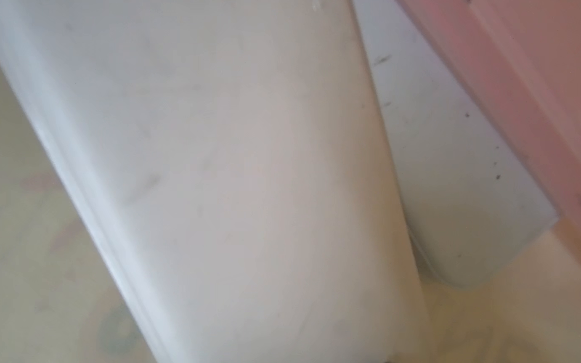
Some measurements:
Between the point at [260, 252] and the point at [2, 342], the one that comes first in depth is the point at [260, 252].
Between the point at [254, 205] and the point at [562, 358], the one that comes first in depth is the point at [254, 205].
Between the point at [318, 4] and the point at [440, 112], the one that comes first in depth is the point at [318, 4].
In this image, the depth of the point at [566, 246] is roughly 15.5 centimeters.
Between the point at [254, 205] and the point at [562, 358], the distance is 18.3 centimeters.
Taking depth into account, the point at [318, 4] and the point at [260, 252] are 6.3 centimeters apart.
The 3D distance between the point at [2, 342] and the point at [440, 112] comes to 23.9 centimeters.
